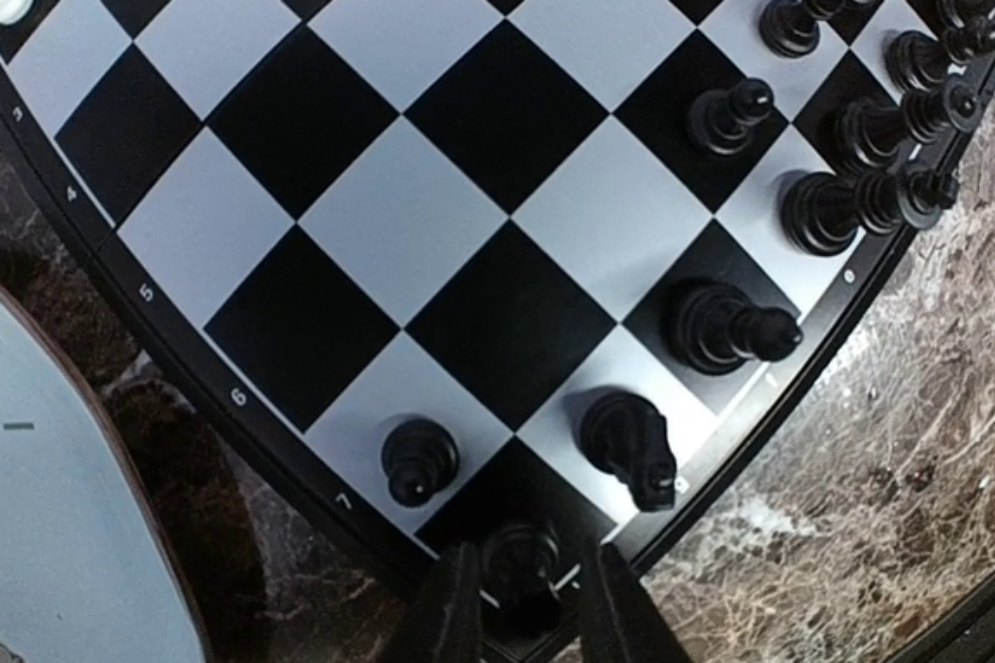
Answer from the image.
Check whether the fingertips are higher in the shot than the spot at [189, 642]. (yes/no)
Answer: yes
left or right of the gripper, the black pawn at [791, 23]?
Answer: right
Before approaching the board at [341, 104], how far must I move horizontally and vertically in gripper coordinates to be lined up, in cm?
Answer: left 4.0 centimetres, then up 6.7 centimetres
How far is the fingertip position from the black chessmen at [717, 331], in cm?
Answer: 5.7 centimetres
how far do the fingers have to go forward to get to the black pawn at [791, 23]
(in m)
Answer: 0.071 metres
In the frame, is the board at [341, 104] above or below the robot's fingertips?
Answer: above
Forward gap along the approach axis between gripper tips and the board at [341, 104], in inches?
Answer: 2.4 inches
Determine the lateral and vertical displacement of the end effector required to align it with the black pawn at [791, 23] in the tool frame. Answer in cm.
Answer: right 6.2 centimetres, then up 8.7 centimetres
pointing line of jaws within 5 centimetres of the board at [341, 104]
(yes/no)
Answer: no
